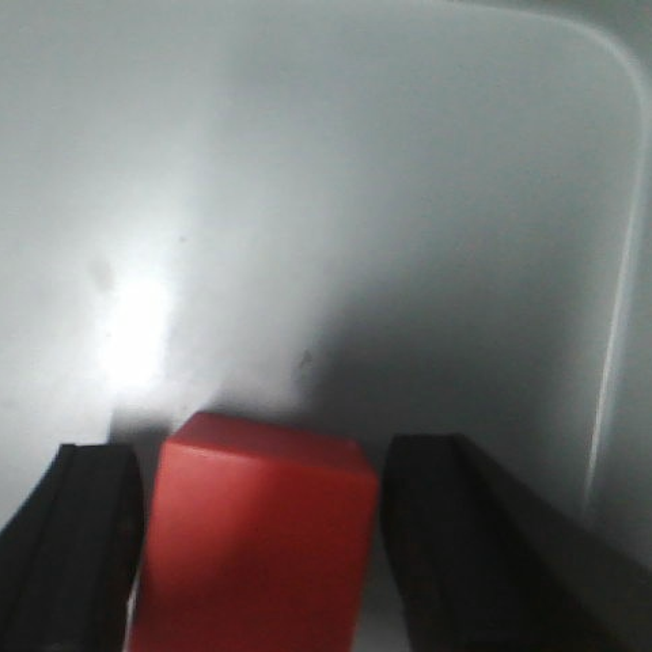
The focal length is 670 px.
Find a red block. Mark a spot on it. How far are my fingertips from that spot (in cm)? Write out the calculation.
Where the fingertips would meet: at (258, 469), depth ≈ 12.0 cm
Red block: at (260, 533), depth ≈ 10.4 cm
Forward = object depth - fingertip depth = 10.4 - 12.0 = -1.6 cm
Right of the fingertips ≈ 0.0 cm
Down from the fingertips ≈ 0.6 cm
Straight-line distance = sqrt(forward^2 + right^2 + down^2) = sqrt((-1.6)^2 + 0.0^2 + 0.6^2) = 1.7 cm
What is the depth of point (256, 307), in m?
0.14
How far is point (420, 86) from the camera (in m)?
0.15
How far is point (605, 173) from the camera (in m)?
0.14
